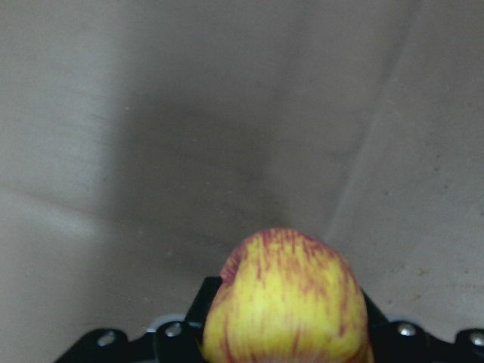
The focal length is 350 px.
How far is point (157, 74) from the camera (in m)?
0.155
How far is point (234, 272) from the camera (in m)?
0.117
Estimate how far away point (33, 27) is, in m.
0.155
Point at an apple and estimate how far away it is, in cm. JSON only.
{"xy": [288, 304], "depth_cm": 9.8}
